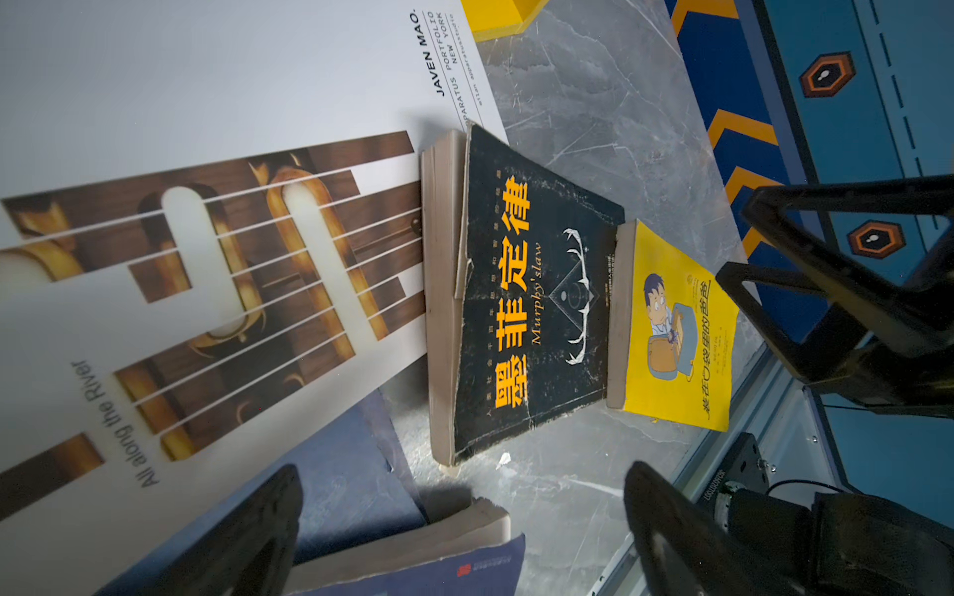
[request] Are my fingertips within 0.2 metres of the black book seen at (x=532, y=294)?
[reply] yes
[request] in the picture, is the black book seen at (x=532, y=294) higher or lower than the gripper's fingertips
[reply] higher
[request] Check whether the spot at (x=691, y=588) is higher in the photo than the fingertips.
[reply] no
